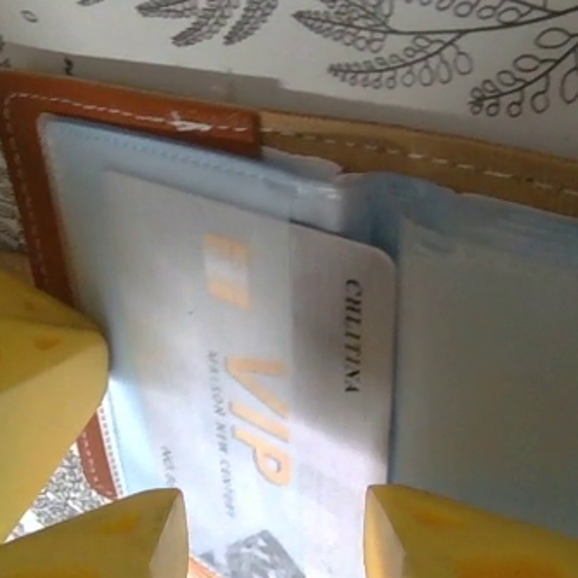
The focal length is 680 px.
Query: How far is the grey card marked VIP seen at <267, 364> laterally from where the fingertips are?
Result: 0.1 cm to the left
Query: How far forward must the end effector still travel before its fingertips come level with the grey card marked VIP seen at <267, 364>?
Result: 1.8 cm
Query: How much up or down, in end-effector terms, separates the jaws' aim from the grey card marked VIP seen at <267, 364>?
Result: 1.3 cm up
